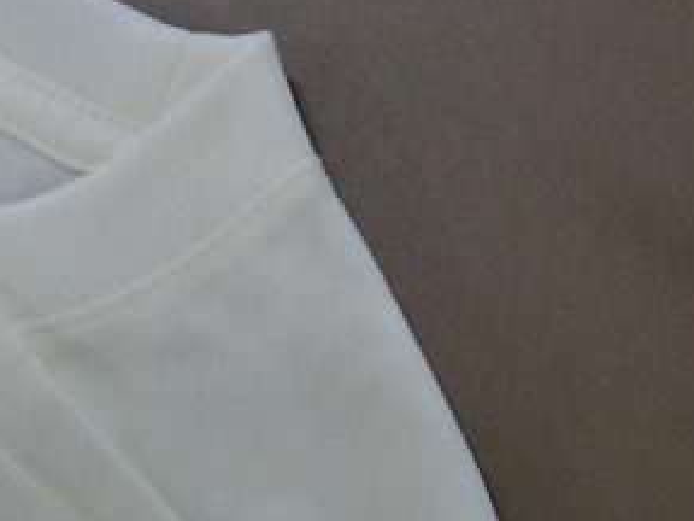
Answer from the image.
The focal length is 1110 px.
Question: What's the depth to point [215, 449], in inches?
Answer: 6.8

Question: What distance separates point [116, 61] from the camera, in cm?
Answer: 19.1

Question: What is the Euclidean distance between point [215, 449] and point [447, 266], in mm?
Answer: 46

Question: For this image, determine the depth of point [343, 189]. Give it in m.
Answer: 0.179

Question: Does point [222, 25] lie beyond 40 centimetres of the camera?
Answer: no

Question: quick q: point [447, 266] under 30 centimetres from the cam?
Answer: yes

